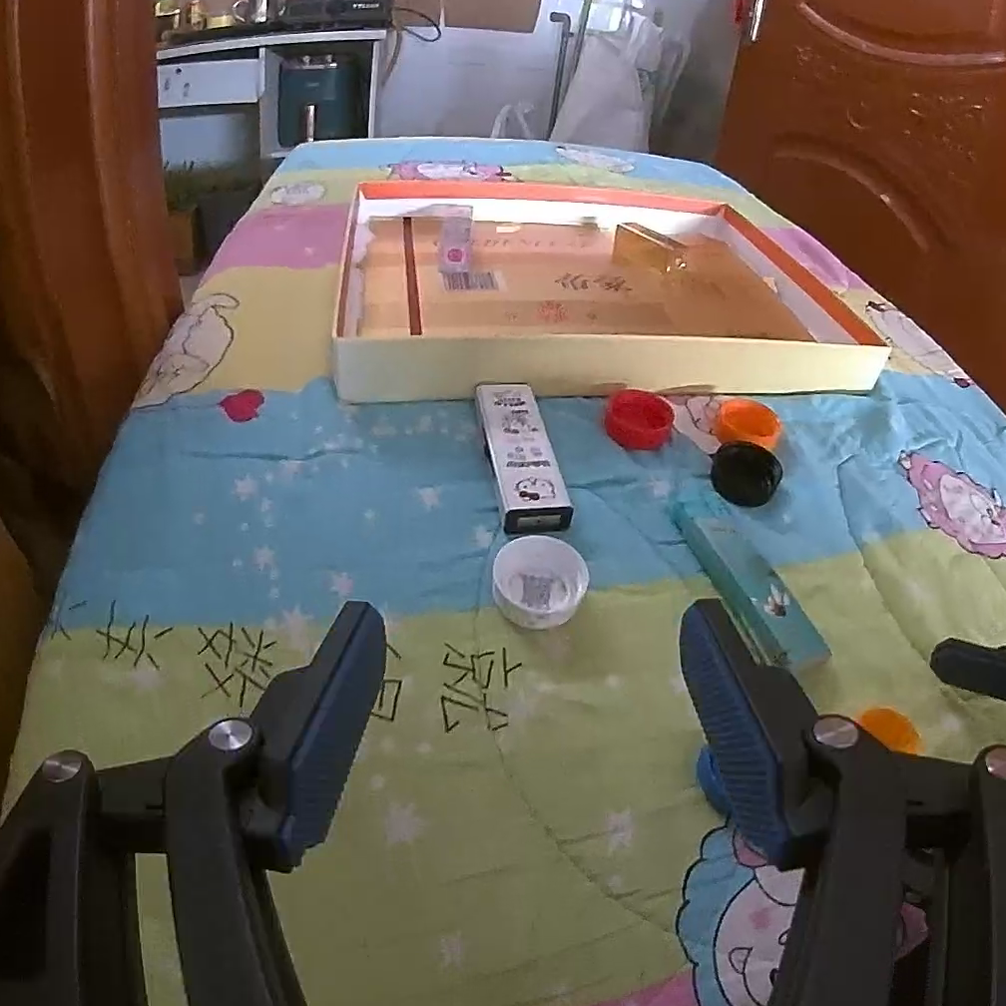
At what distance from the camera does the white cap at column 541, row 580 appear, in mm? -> 199
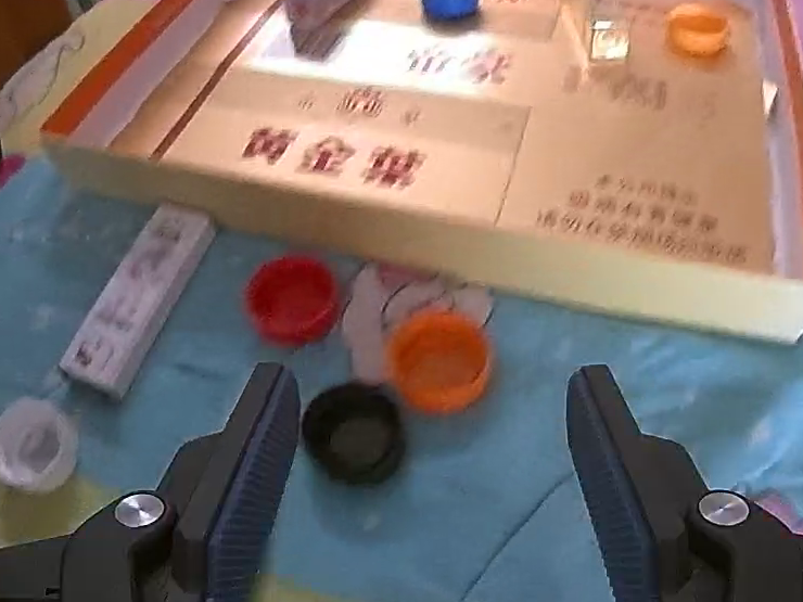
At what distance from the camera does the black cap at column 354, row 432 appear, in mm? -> 182
